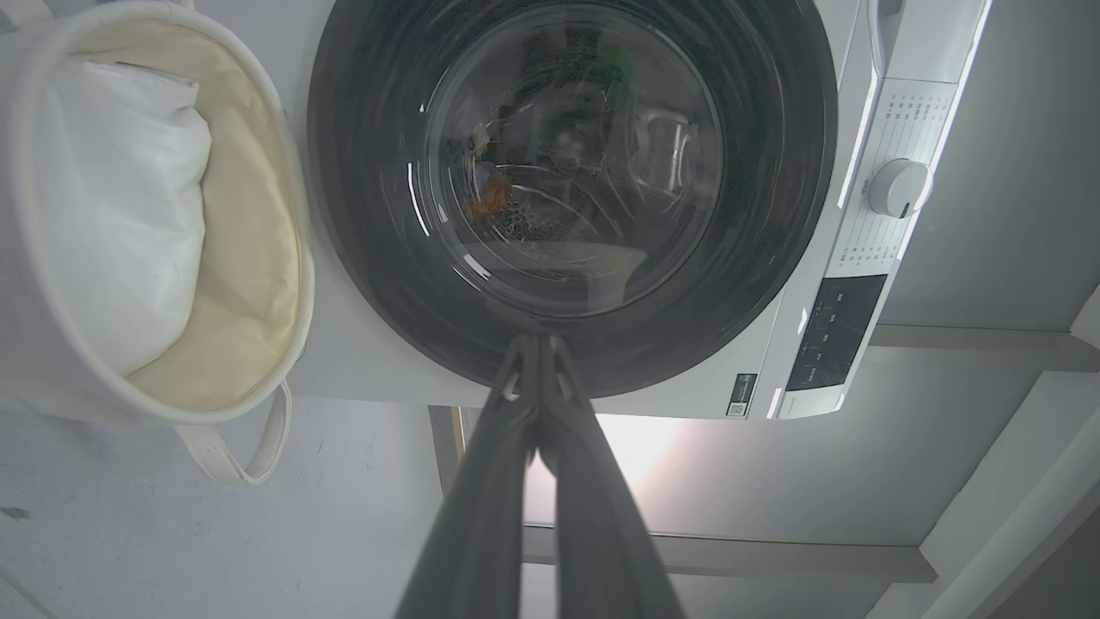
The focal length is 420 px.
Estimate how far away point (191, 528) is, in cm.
54.0
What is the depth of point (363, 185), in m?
0.41
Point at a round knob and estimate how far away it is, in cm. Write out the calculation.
Pixel: (898, 187)
Opposite edges: (889, 215), (904, 159)
Apparent size = √((904 - 889)² + (215 - 159)²) = 58 px
Actual size ≈ 4.8 cm
Depth = focal length × actual size / apparent size = 420 × 4.8 / 58 = 34.8 cm
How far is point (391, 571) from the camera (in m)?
1.17
